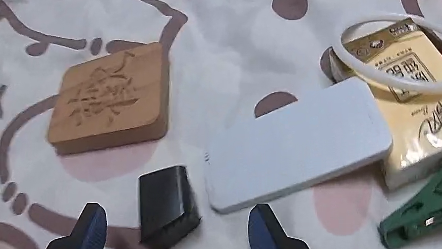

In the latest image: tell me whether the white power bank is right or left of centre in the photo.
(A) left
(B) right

B

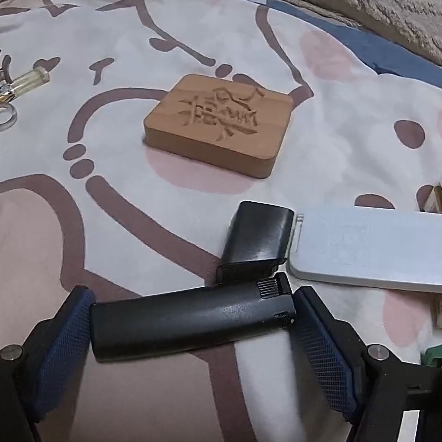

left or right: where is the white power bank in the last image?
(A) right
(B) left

A

